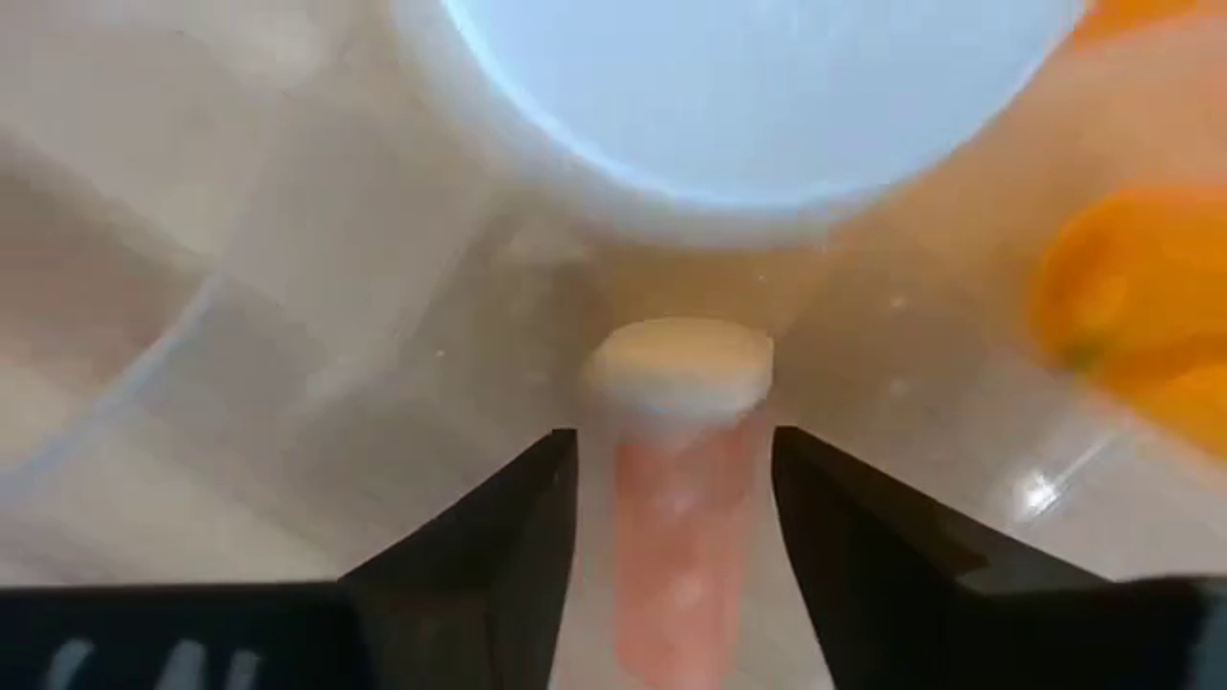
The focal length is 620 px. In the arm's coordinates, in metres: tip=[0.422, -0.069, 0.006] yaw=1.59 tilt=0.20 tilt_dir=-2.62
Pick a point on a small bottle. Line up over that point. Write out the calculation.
Small bottle: at (675, 518)
Where the gripper would land: (688, 445)
Gap right in the image ~ -0.002 m
Gap up in the image ~ -0.016 m
Image right, in the arm's axes = (cos(yaw), sin(yaw)) = (cos(1.59), sin(1.59)) = (-0.019, 1.000)
Image up, in the arm's axes = (-sin(yaw), cos(yaw)) = (-1.000, -0.019)
Move = gap right * image right + gap up * image up = -0.002 * (-0.019, 1.000) + (-0.016) * (-1.000, -0.019) = (0.016, -0.002) m
Target = tip + move = (0.422, -0.069) + (0.016, -0.002) = (0.438, -0.071) m
Length of the move = sqrt(0.016**2 + (-0.002)**2) = 0.016 m
Lined up before the move (within 0.02 m)? 0.016 < 0.02, so yes
